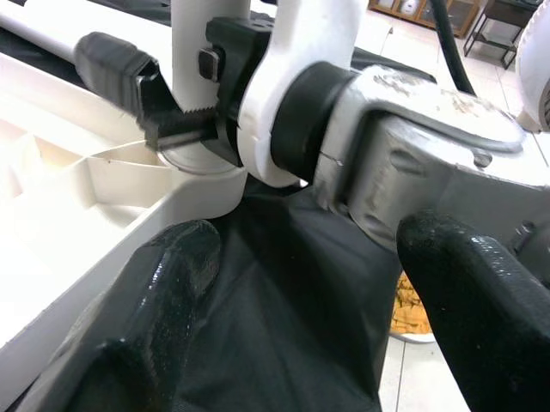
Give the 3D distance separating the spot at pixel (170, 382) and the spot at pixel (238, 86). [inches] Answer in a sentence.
The real-world distance between the spot at pixel (170, 382) and the spot at pixel (238, 86) is approximately 3.5in.

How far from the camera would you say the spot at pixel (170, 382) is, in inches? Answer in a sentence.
The camera sees the spot at pixel (170, 382) at a depth of 2.5in.

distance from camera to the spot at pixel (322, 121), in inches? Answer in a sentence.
Judging by eye, the spot at pixel (322, 121) is 4.2in from the camera.

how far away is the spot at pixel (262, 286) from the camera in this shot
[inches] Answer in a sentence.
Judging by eye, the spot at pixel (262, 286) is 6.5in from the camera.

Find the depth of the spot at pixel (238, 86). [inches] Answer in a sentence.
Seen from the camera, the spot at pixel (238, 86) lies at a depth of 4.5in.

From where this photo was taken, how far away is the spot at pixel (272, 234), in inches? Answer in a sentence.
The estimated depth of the spot at pixel (272, 234) from the camera is 7.6in.

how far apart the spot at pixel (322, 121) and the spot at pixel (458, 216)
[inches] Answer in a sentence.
A straight line from the spot at pixel (322, 121) to the spot at pixel (458, 216) would be 1.9in long.

